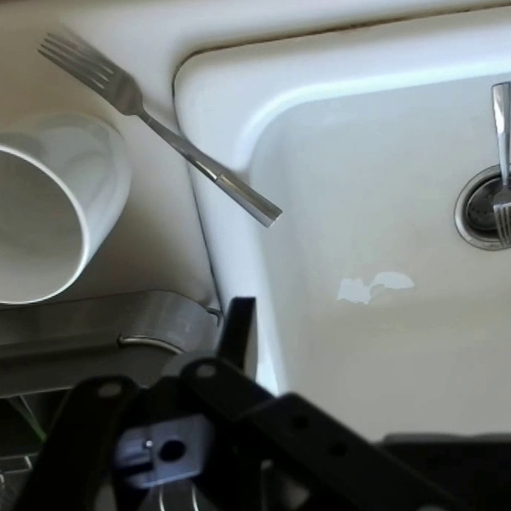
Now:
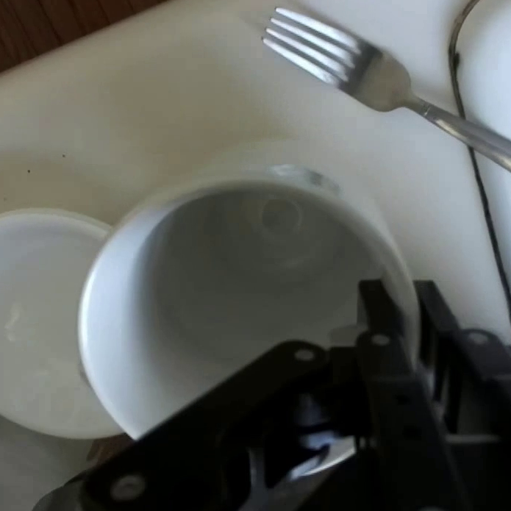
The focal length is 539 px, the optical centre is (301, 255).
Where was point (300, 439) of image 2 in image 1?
on the gripper
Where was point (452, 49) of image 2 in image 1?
[173, 84]
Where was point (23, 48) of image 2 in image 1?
out of view
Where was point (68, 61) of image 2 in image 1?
out of view
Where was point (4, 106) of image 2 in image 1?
out of view
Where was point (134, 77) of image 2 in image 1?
out of view
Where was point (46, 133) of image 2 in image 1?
out of view
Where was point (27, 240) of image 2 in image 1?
out of view
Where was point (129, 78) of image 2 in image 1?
out of view
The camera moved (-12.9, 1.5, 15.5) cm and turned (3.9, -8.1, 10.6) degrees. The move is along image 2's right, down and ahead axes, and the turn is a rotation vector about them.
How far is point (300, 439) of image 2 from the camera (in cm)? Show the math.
Match in image 1: it moves with the camera, so can't triangulate
Estimated depth ≈ 12.2 cm
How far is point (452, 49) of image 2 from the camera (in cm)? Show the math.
Match in image 1: (173, 84)
Lens distortion: small
Without the rotation = (173, 84) rotated by (-3.9, 8.1, -10.6) degrees = (228, 146)
Shift in x = 228 - 452 = -224 px
Pixels from centre = 228 - 301 = -73 px
Depth = (focal length × move right - pixels from centre × move ahead) / shift = (539 × (-12.9) - (-73) × 15.5) / (-224) = (-6953.1 - (-1131.5)) / (-224) = -5821.6 / (-224) = 26.0 cm
